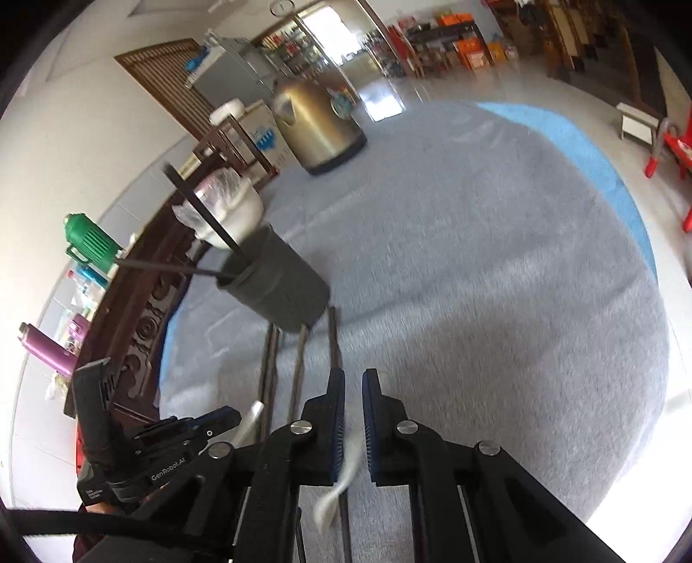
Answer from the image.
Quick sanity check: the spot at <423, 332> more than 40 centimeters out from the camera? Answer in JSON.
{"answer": false}
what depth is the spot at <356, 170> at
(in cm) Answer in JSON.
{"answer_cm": 43.5}
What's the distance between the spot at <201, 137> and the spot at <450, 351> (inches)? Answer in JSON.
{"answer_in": 110.1}
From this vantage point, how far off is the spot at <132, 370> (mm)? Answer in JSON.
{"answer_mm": 445}
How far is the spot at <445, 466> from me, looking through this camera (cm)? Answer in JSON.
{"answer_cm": 6.0}
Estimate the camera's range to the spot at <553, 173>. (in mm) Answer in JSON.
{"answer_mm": 197}
